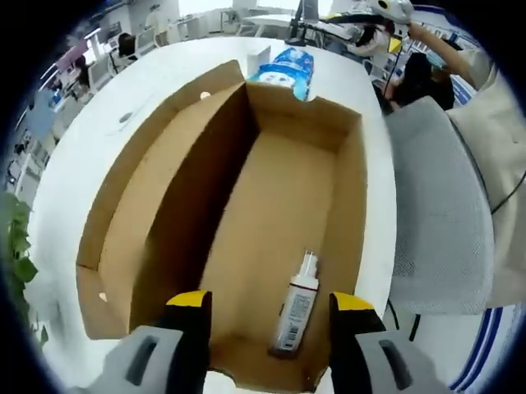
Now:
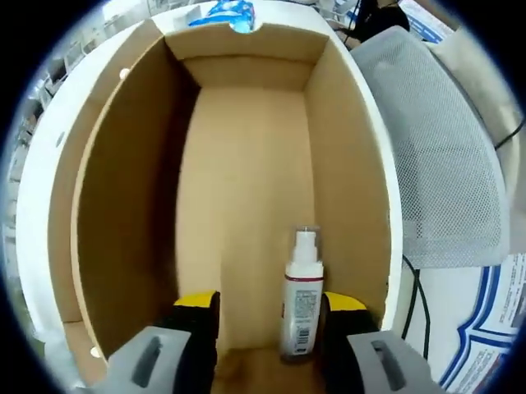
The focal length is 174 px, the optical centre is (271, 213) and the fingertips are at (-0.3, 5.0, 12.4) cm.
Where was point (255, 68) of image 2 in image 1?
[304, 127]
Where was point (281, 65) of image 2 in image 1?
[323, 129]
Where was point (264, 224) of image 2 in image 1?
[283, 245]
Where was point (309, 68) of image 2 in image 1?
[342, 136]
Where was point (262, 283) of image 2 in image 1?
[271, 287]
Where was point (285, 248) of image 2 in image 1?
[294, 265]
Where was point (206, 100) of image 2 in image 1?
[263, 142]
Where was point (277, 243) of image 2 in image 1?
[290, 262]
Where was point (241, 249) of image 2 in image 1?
[263, 261]
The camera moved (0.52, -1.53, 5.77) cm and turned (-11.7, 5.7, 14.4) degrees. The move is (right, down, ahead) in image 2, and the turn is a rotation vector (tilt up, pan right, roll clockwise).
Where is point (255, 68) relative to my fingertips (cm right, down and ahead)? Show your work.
Same point in image 1: (304, 127)
Lens distortion: too large to triangulate
Depth ≈ 13.3 cm
Right of the camera ≈ -1.7 cm
Down from the camera ≈ -15.2 cm
Offset = (right, down, depth) - fingertips = (-1.7, -15.2, 13.3) - (-0.3, 5.0, 12.4) = (-1.4, -20.2, 0.9) cm
Between the fingers? no
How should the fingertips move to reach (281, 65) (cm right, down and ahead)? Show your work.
Same point in image 1: (323, 129)
Lens distortion: too large to triangulate
Depth ≈ 13.0 cm
Right of the camera ≈ 1.1 cm
Down from the camera ≈ -15.4 cm
Offset = (right, down, depth) - fingertips = (1.1, -15.4, 13.0) - (-0.3, 5.0, 12.4) = (1.4, -20.4, 0.6) cm
Between the fingers? no
